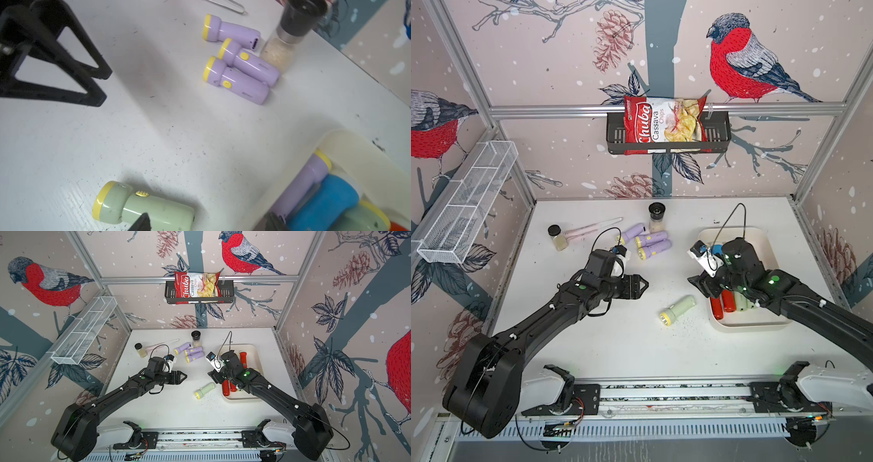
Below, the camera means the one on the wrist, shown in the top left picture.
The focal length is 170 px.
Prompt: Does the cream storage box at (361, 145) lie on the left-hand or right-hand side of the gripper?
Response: Right

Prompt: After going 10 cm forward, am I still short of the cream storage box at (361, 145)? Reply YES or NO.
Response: YES

